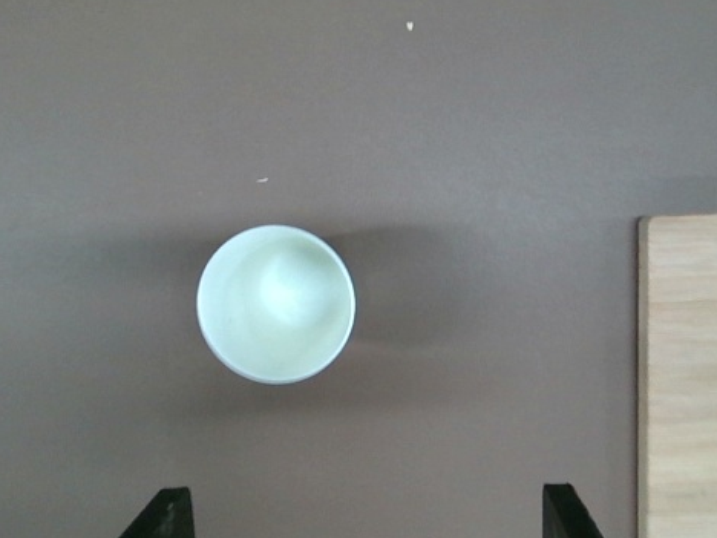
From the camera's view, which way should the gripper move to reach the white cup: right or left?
left
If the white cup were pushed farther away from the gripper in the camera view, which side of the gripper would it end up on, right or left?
left
